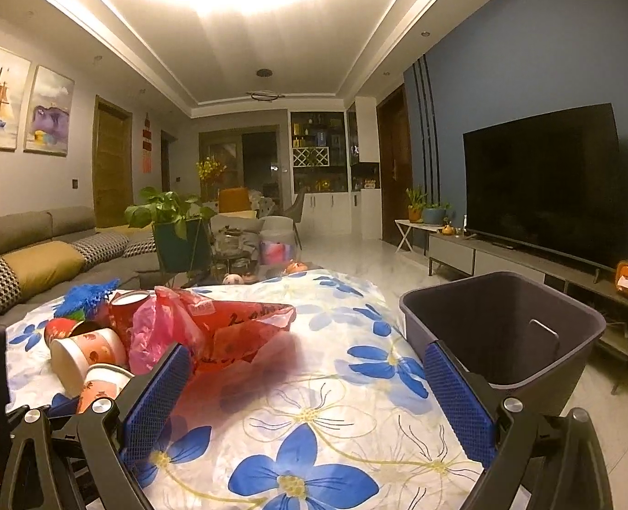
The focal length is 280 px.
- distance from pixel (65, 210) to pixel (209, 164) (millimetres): 2269
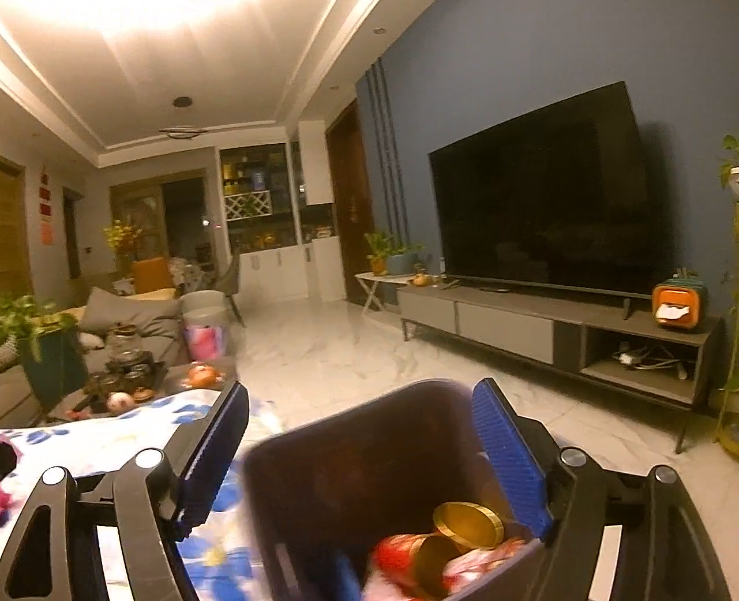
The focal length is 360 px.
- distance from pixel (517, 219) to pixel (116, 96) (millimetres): 3860
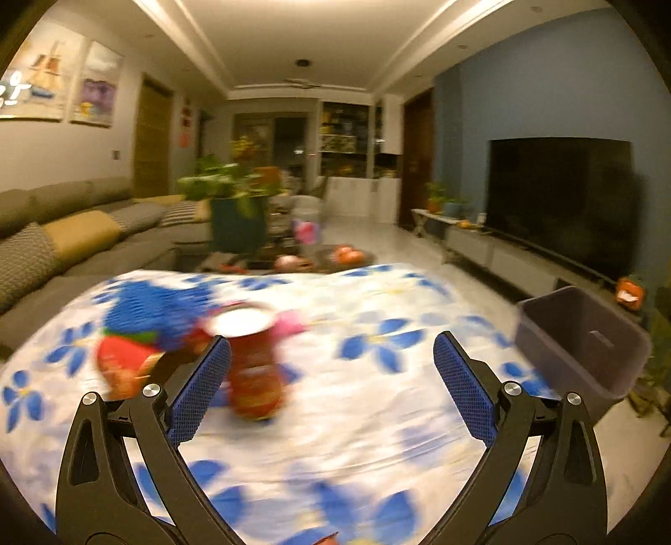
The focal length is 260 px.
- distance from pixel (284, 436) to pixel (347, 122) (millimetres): 5355
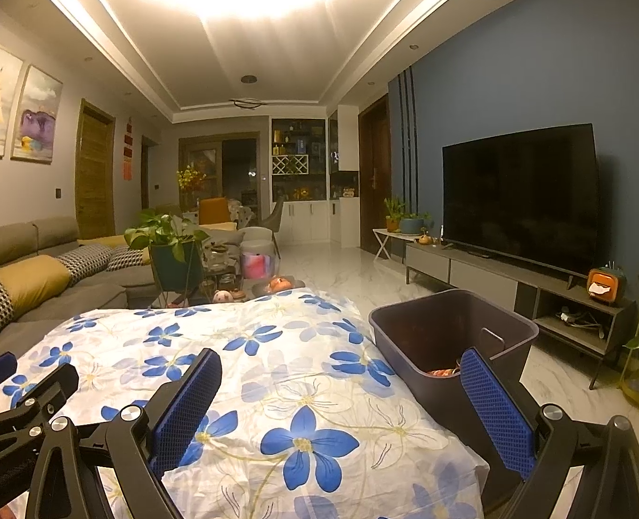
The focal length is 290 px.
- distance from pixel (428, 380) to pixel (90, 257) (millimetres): 2457
